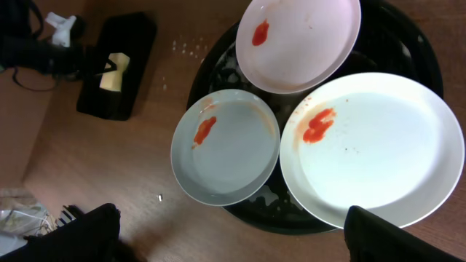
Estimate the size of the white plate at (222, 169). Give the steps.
Actual size ≈ 18.5 cm
Edges: (225, 90), (225, 204)
Size in pixels = 204 - 90 = 114 px
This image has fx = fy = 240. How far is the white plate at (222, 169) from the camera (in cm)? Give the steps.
Distance = focal length × actual size / size in pixels = 240 × 18.5 / 114 = 38.9 cm
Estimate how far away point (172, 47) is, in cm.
53.9
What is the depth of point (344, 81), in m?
0.303
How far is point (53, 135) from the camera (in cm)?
74.9
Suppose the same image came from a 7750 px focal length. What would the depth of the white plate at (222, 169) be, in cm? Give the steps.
Distance = focal length × actual size / size in pixels = 7750 × 18.5 / 114 = 1257.7 cm
